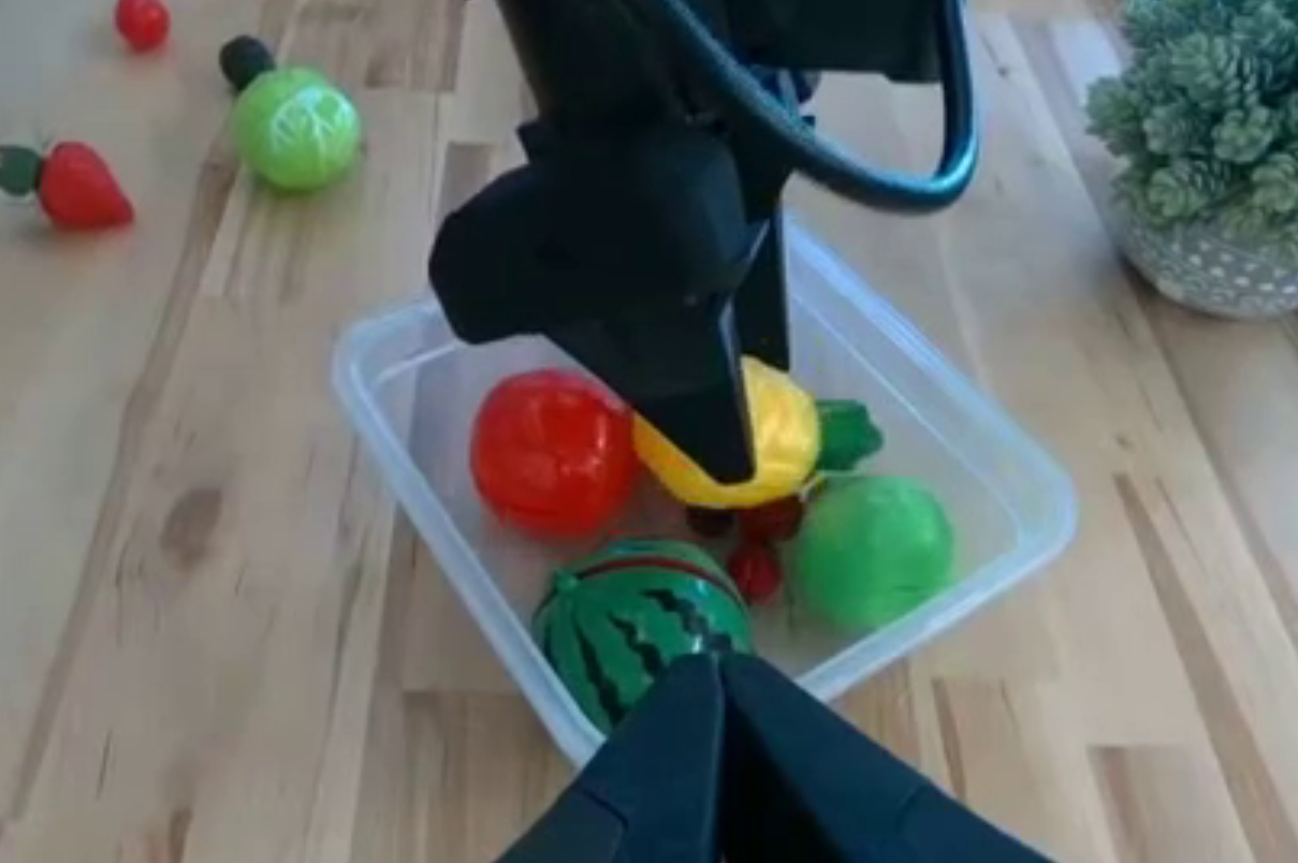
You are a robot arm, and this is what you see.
Of the red fruit near (62,175) and the striped melon ball near (642,610), the one nearer the lens is the striped melon ball.
A grasp on the red tomato near (555,462) requires a jaw opening of about five centimetres.
A string stretched from the red tomato near (555,462) to the red fruit near (62,175) would measure twenty-six centimetres.
